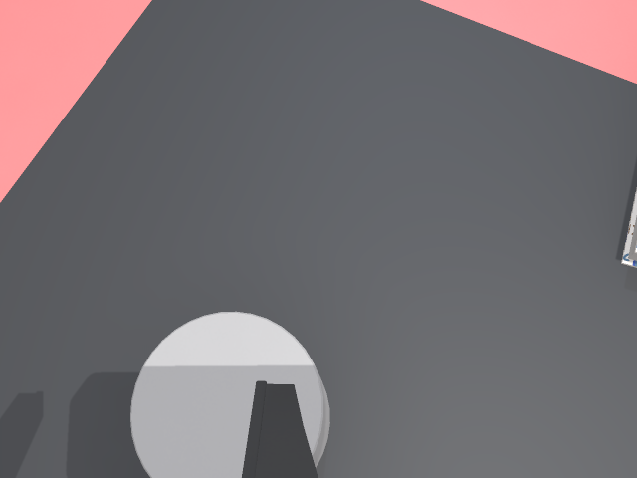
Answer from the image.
How far does the cylinder near column 216, row 394 lie from the point of view of this shot? About 0.181 metres
Let me know the depth of the spot at pixel column 494, row 397. About 0.211 metres
If I'm looking through this camera, how far away is the spot at pixel column 541, row 415? About 0.208 metres
